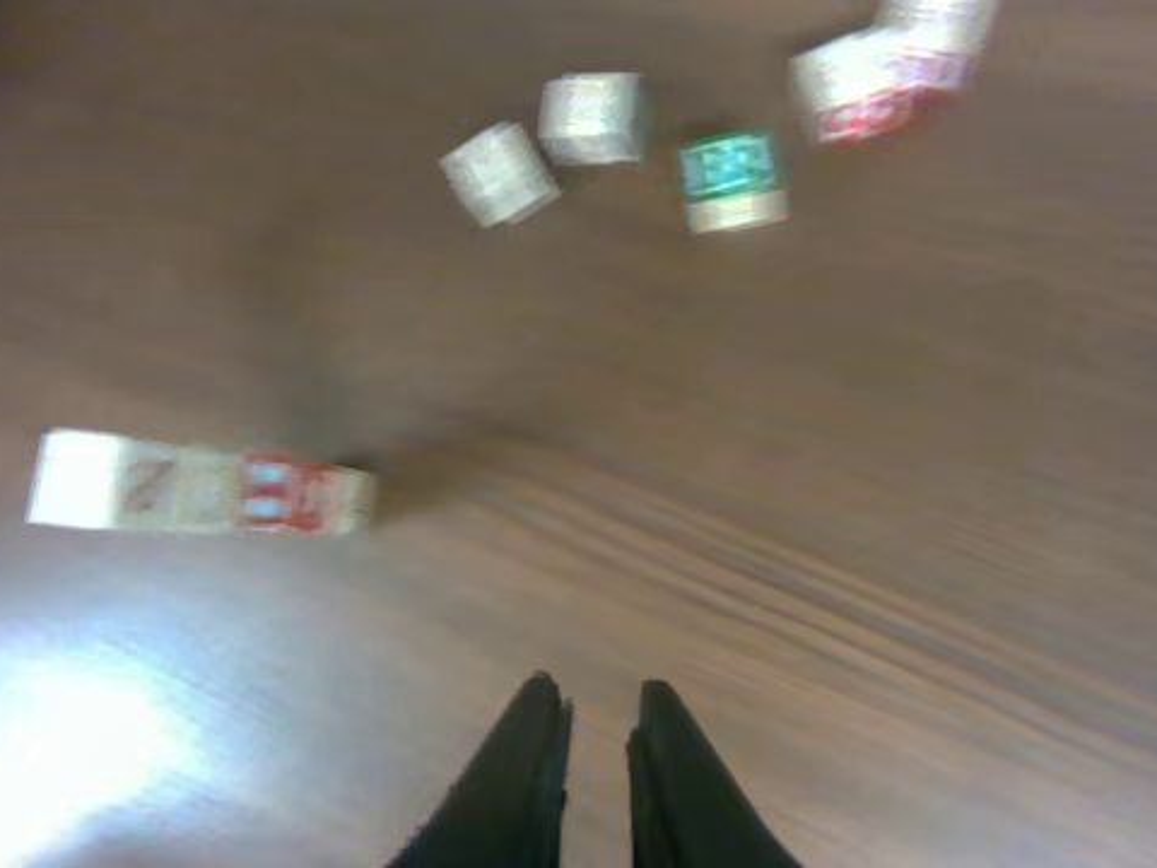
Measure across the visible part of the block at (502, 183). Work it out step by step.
Real size ≈ 4.7 cm
Edges: (475, 135), (523, 219)
Size in pixels = √((523 - 475)² + (219 - 135)²) = 97 px
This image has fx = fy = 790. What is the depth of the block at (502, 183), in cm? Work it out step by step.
Depth = focal length · real size / size in pixels = 790 · 4.7 / 97 = 38.3 cm
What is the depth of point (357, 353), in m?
0.411
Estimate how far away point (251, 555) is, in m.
0.404
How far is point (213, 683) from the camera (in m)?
0.396
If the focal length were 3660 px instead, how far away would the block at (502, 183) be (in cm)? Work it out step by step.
Depth = focal length · real size / size in pixels = 3660 · 4.7 / 97 = 177.3 cm
